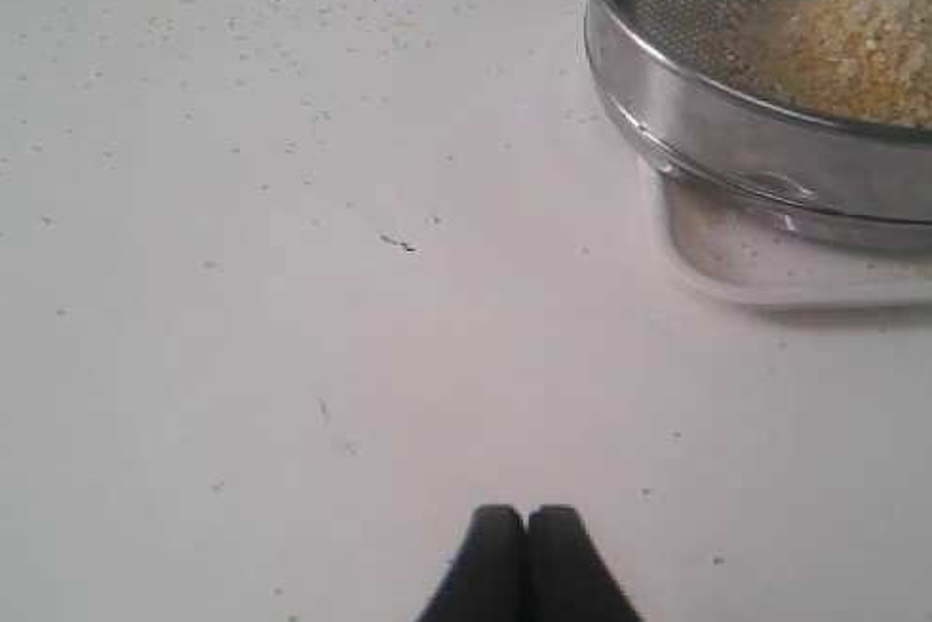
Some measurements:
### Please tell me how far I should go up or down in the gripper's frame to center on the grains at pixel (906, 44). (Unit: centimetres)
4.8 centimetres up

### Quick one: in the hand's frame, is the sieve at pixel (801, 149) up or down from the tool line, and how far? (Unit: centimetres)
2.5 centimetres up

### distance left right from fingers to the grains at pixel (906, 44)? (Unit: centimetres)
13.3 centimetres to the right

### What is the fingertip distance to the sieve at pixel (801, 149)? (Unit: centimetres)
18.8 centimetres

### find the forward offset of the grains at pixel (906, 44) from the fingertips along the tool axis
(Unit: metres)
0.235 metres

